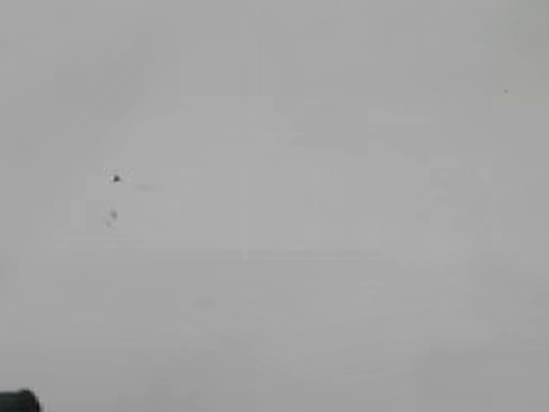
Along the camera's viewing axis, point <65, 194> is 17.3 in out.
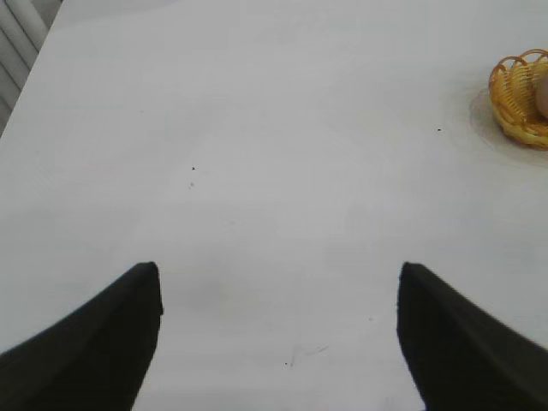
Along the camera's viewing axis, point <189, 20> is 22.9 in out.
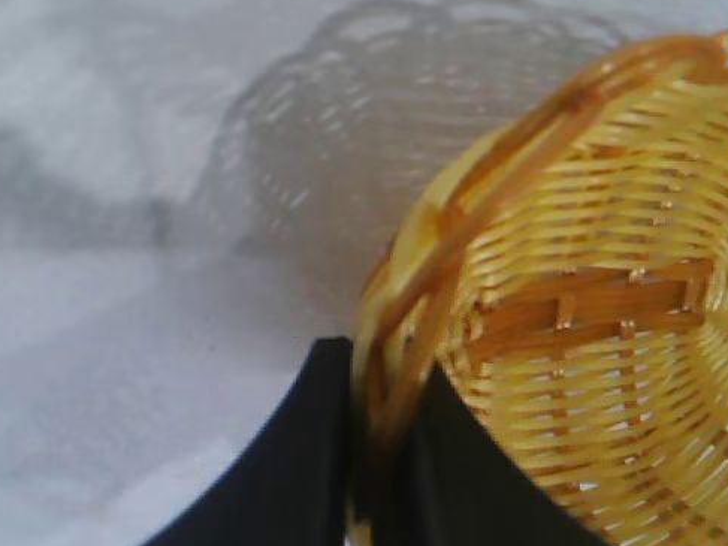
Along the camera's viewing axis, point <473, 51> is 7.3 in out.
